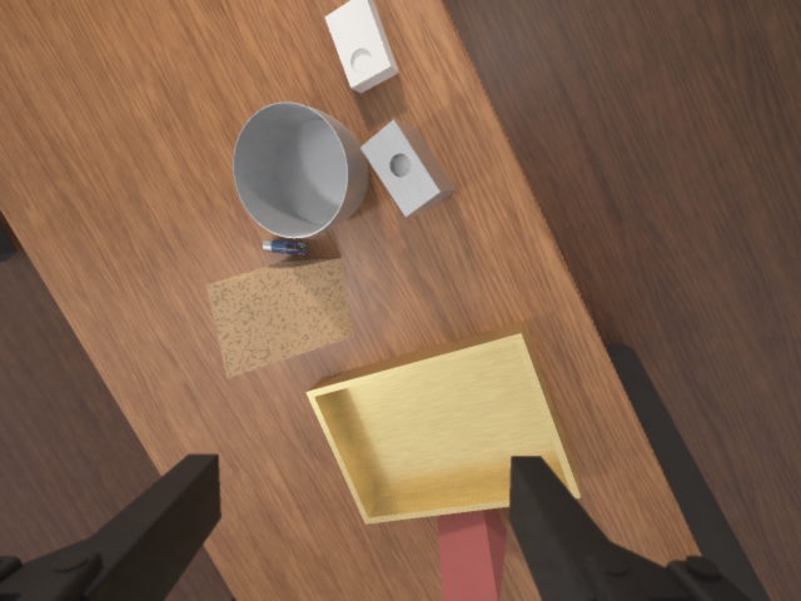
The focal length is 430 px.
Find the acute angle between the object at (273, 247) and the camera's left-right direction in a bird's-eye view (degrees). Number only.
2

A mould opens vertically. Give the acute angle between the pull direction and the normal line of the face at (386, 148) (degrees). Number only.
0

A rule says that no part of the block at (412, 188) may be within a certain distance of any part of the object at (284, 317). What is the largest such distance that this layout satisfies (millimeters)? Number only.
103

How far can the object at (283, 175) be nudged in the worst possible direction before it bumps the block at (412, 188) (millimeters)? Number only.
15

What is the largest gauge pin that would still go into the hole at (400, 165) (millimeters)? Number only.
18

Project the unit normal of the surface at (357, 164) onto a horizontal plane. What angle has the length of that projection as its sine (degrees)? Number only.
86

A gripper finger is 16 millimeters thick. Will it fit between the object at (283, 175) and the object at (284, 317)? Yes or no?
yes

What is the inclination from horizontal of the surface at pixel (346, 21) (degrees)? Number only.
0

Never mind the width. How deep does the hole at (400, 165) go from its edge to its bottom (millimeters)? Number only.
12

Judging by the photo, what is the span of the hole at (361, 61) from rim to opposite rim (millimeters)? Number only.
20

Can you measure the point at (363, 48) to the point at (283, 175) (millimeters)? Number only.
148

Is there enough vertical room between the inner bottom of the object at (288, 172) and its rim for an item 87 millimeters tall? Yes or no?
no

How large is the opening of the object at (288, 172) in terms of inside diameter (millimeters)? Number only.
113

